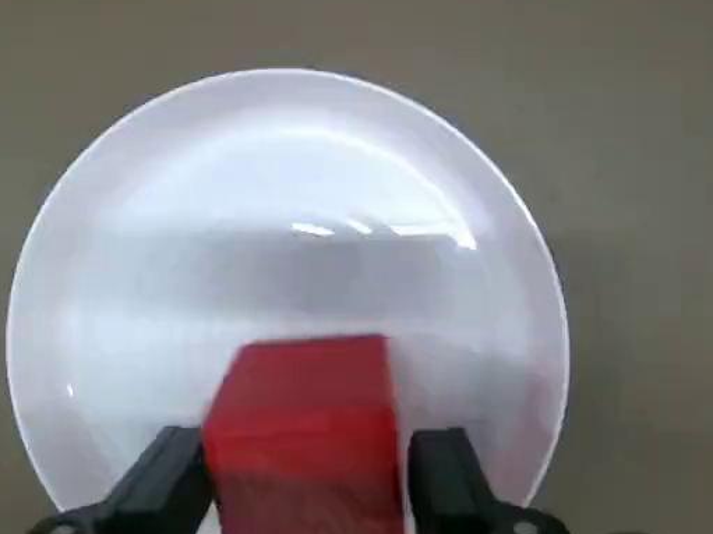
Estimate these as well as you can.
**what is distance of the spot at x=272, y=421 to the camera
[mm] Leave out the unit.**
128

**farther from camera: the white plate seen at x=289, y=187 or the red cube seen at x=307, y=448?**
white plate

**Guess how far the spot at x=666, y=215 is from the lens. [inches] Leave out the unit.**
7.1

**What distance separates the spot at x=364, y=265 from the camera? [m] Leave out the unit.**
0.183

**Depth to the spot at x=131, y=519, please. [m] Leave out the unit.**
0.102

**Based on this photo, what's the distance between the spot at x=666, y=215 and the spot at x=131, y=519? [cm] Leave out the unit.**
18.0

